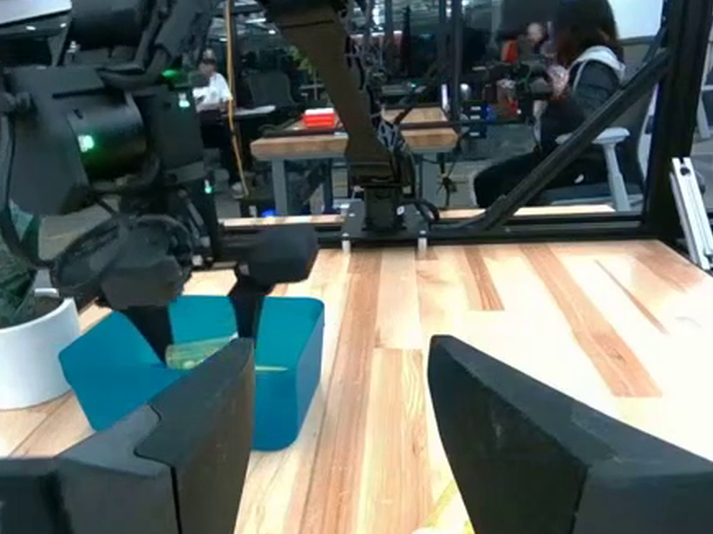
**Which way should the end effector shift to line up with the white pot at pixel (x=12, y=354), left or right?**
left

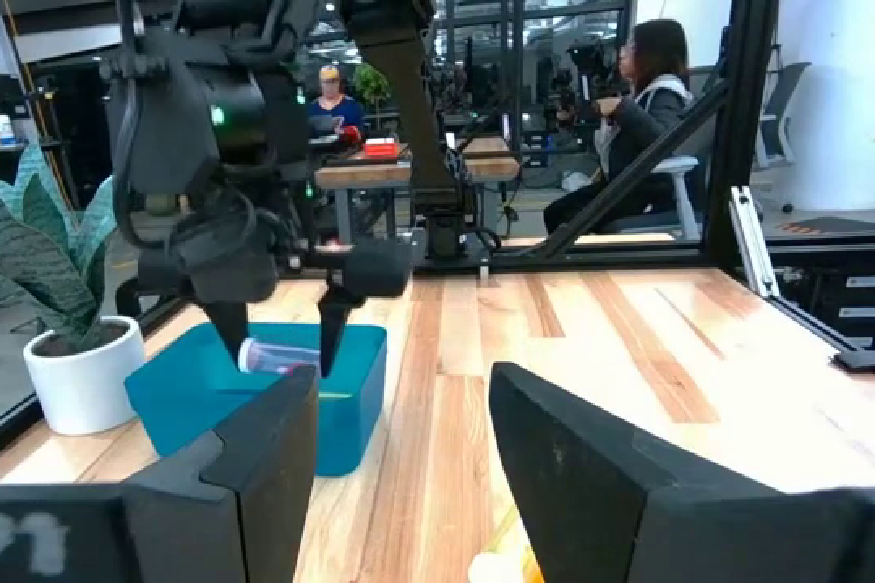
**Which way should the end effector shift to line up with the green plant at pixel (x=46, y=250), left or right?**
left

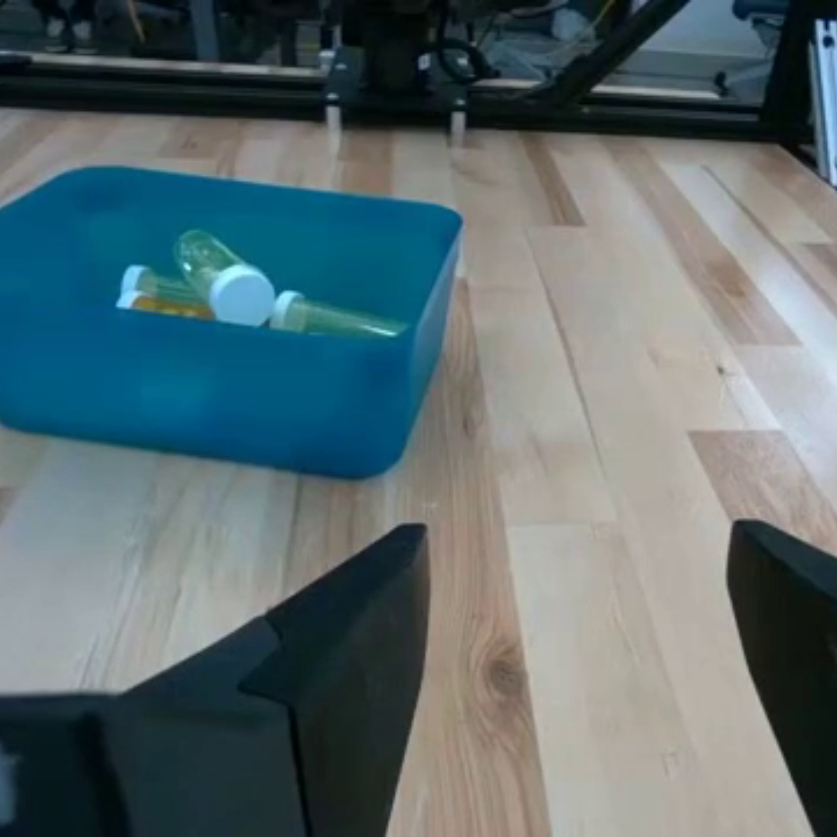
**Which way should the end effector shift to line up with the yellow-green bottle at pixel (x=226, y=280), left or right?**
left

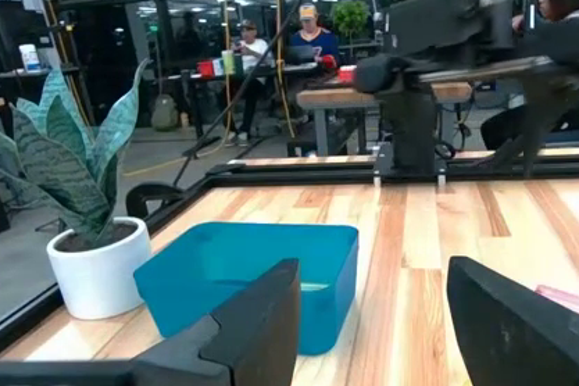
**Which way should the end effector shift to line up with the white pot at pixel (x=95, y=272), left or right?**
left

